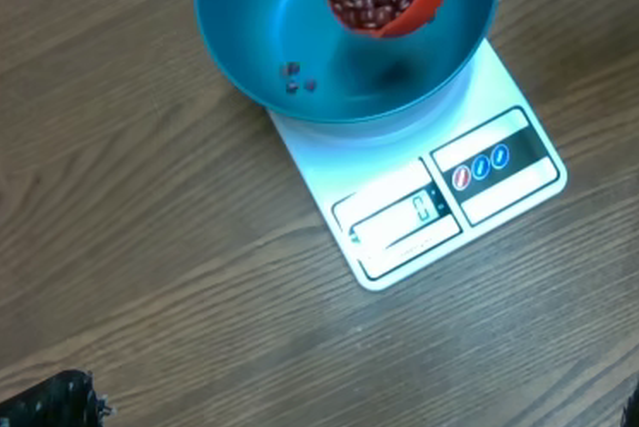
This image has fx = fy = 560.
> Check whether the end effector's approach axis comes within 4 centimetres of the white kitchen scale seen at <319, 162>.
No
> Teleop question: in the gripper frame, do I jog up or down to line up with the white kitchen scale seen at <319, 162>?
down
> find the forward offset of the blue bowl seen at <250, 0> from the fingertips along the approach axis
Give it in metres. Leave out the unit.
0.299
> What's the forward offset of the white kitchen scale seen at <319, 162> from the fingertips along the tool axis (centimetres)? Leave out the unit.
26.9
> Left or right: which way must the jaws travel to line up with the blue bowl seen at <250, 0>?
left
